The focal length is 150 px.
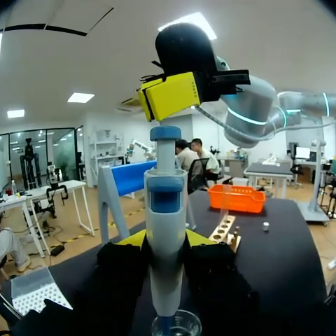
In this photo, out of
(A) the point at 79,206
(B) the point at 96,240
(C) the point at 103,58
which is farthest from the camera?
(A) the point at 79,206

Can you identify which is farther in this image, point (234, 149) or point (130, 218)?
point (234, 149)

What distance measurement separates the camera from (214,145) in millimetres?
5485

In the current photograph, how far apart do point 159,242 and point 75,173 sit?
251.81 inches

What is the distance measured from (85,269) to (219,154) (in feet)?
17.578

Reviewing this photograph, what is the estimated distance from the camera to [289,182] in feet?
11.647

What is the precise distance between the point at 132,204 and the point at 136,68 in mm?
2687

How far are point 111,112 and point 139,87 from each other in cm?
223.2

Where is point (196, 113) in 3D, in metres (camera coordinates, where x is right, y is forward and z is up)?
(1.182, 5.693, 2.209)

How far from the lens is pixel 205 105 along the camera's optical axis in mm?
4739

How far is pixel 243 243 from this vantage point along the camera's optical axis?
393mm

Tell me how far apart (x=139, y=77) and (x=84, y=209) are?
2953 millimetres

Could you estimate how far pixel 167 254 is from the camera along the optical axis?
0.305 feet

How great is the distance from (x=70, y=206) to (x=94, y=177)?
1.913 meters

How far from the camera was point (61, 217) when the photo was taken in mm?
2151

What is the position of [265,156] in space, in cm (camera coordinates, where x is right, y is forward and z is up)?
(345.8, 445.2, 44.7)

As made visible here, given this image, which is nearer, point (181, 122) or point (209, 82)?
point (209, 82)

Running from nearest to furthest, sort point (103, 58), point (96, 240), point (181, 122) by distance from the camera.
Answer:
point (96, 240)
point (103, 58)
point (181, 122)

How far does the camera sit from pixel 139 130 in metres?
5.954

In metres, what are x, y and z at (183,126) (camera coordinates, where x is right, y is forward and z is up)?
(0.670, 6.120, 1.736)

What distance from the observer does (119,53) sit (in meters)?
1.679

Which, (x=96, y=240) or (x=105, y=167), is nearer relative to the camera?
(x=105, y=167)

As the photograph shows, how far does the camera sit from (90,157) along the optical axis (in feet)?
14.947
